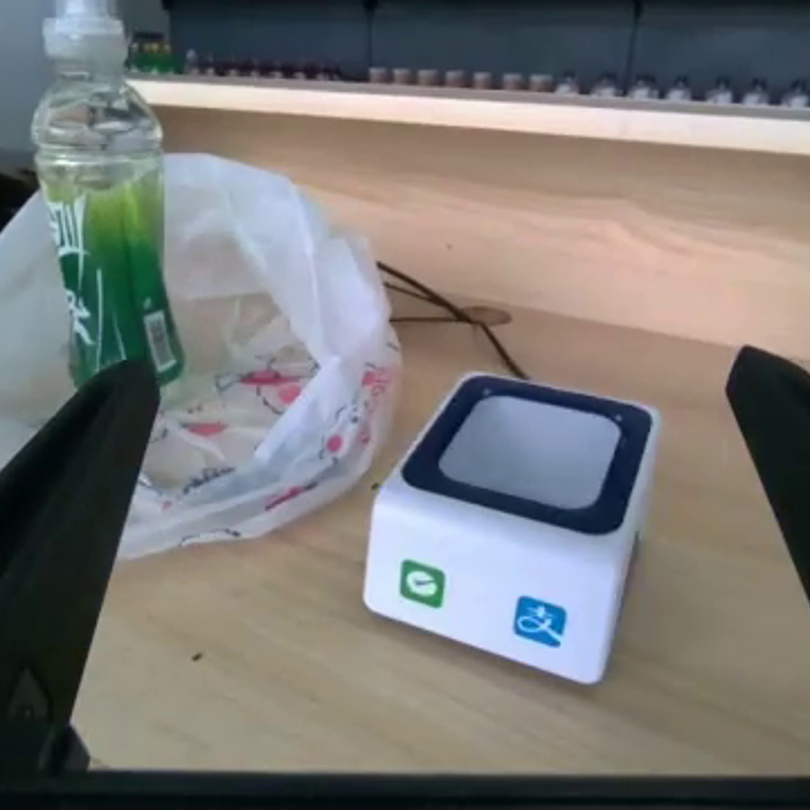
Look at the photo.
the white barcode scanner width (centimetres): 9.7
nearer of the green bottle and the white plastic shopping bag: green bottle
